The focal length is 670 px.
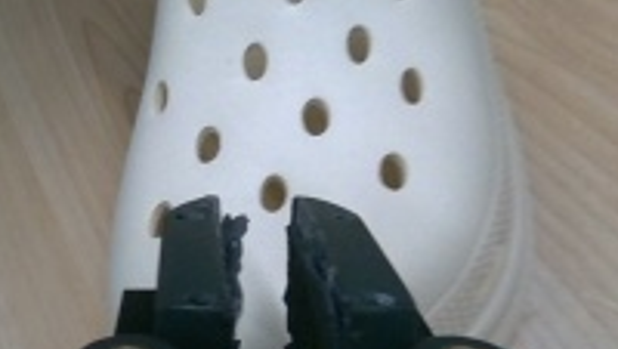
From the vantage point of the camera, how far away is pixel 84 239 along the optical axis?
0.726 feet

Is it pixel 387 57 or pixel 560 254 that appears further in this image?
pixel 560 254

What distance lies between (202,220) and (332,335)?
31 millimetres

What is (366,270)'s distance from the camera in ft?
0.28

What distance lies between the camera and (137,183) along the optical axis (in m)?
0.17

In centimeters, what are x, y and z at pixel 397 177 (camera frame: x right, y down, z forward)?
(1.9, 0.1, 15.8)

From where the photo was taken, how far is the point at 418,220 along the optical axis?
0.15m

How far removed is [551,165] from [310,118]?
96 mm

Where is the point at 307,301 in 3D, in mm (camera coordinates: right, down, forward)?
(0, 17, 89)

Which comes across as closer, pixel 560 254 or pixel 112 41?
pixel 560 254

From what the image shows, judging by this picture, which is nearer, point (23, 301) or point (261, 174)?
point (261, 174)

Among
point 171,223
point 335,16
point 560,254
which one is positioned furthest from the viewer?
point 560,254

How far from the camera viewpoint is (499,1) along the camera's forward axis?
265 millimetres

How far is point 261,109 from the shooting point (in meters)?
0.16

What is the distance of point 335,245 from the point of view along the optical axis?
0.09 m

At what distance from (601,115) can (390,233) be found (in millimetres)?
114

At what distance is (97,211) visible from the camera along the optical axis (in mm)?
227

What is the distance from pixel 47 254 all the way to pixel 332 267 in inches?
6.45

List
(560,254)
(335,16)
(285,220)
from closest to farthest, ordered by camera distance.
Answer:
(285,220) < (335,16) < (560,254)

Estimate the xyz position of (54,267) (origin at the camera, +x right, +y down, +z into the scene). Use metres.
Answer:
(-0.086, 0.031, 0.216)

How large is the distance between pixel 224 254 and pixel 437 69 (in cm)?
9.2

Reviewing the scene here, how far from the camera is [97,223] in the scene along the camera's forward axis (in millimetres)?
224
